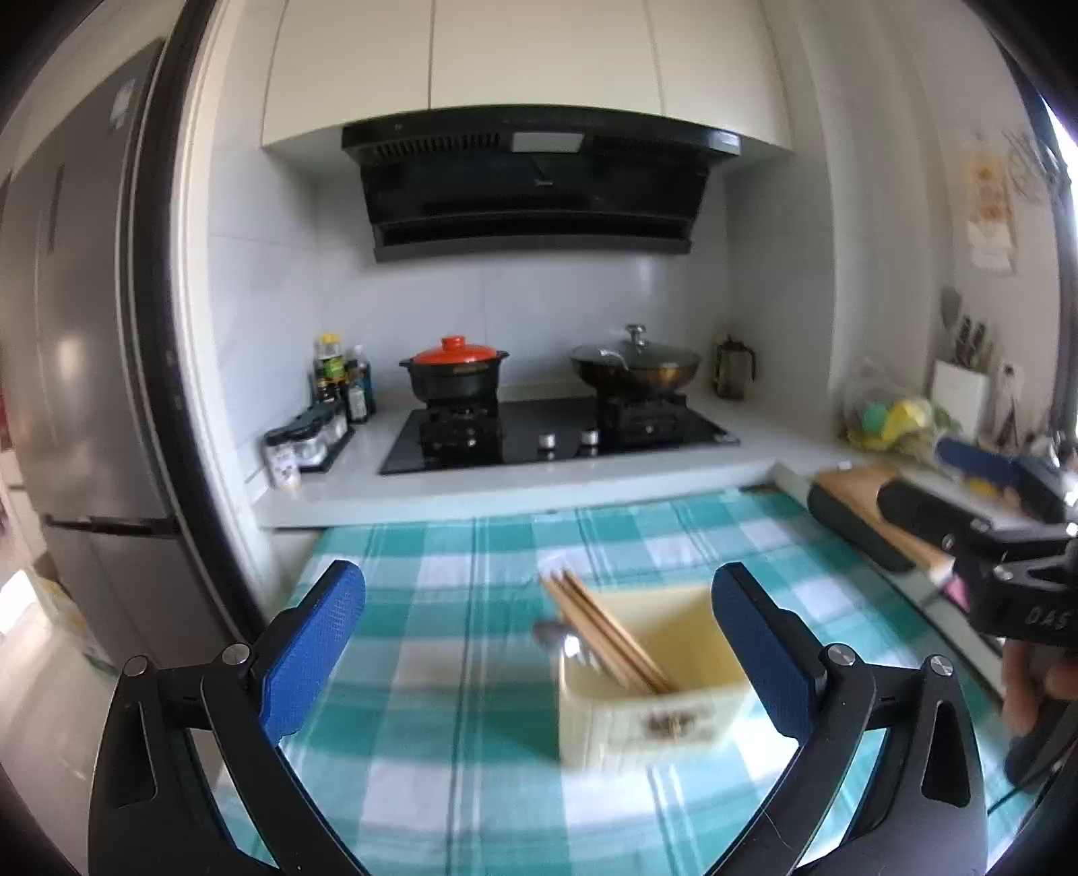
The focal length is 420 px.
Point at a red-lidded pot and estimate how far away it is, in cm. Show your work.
Position in the image: (455, 371)
Edges: (408, 371), (499, 366)
Size in pixels = sqrt((499 - 408)**2 + (371 - 366)**2) = 91 px
True size ~ 20.2 cm
Distance = focal length * true size / size in pixels = 420 * 20.2 / 91 = 93.2 cm
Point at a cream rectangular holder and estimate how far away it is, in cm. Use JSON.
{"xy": [606, 724], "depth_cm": 24.7}
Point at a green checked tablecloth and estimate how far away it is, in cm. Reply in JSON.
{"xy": [472, 674], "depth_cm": 40.3}
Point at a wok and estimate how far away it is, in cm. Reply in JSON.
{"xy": [634, 368], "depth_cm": 83.1}
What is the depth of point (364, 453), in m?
0.862
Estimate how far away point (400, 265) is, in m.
1.064
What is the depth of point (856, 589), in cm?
44.5
